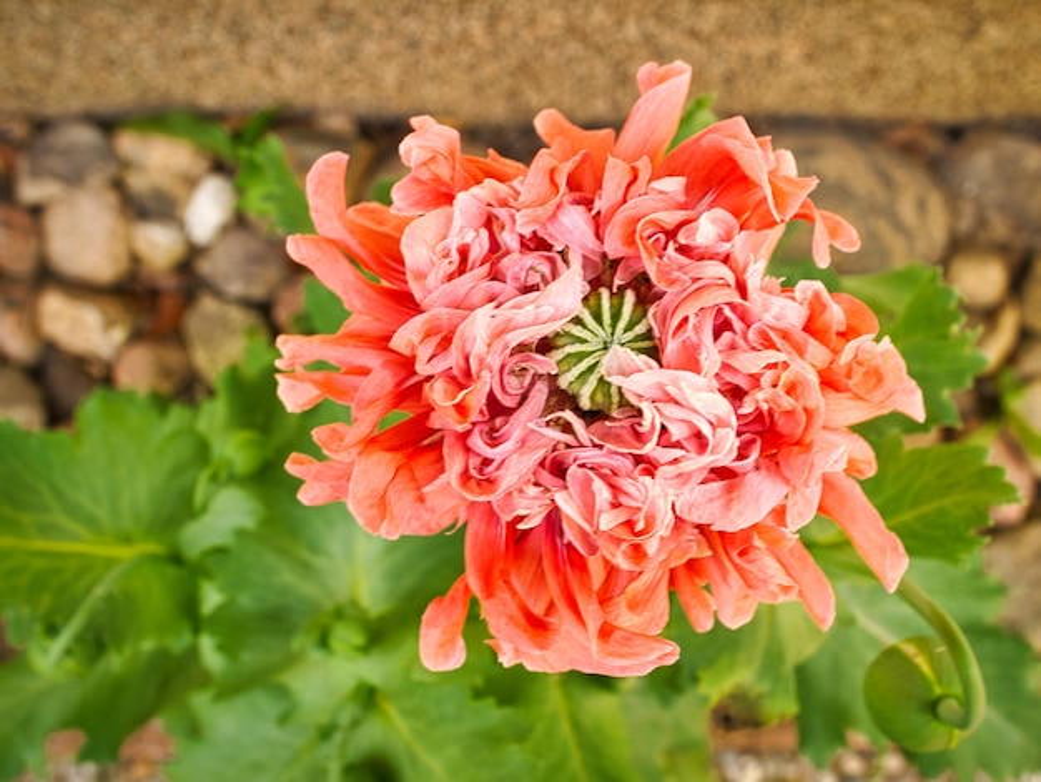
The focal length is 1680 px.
Estimate how far from the lens the plant stem seen at (958, 656) is. (in cm) Return JSON.
Answer: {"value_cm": 26.3}
Tell me the distance from the viewpoint to the pink poppy blossom. (in cm) Return JSON.
Answer: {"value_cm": 24.0}
Could you estimate how much farther the green leaf seen at (912, 333) is from the camera than the green seed capsule seen at (596, 346) in cm? Return JSON.
Answer: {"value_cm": 9.6}
Depth of the lobed leaf seen at (937, 496) from the viewer in cm? Return JSON.
Answer: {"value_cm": 30.7}
The spot at (707, 190) and the spot at (152, 50): which of them is farther from the lens? Return JSON.
Answer: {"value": "spot at (152, 50)"}
Give me the direct distance from the pink poppy blossom seen at (592, 381) to the green seed capsule seen at (596, 346). (in cm) Return JSON.
Answer: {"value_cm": 0.5}
The lobed leaf seen at (937, 496) to the green leaf seen at (912, 333), how far in cm? Return JSON.
Answer: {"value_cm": 4.3}
